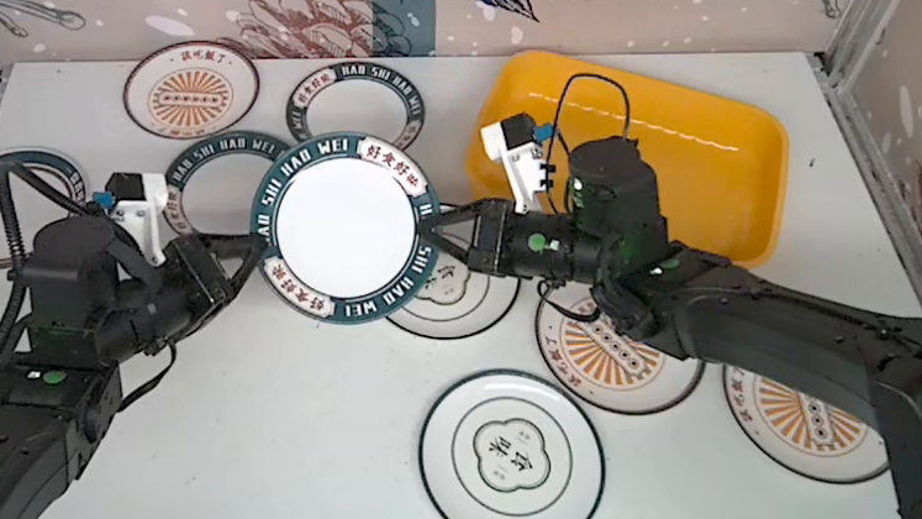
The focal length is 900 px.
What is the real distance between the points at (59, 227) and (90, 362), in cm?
10.2
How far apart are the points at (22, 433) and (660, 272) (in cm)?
47.0
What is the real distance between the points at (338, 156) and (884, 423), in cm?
50.3
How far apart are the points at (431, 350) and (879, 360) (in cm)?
51.6
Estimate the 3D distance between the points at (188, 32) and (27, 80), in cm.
22.7
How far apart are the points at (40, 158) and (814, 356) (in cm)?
89.5
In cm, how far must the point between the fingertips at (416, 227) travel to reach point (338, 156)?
10.1
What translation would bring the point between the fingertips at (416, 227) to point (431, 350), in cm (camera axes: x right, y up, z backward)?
2.2, -14.1, -10.7
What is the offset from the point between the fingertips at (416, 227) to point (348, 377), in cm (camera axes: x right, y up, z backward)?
-6.6, -16.3, -8.1
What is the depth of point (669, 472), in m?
0.870
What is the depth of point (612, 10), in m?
1.206
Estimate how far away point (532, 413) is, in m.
0.910
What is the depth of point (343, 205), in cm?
85.1
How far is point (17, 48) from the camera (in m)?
1.241
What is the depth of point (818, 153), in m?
1.150
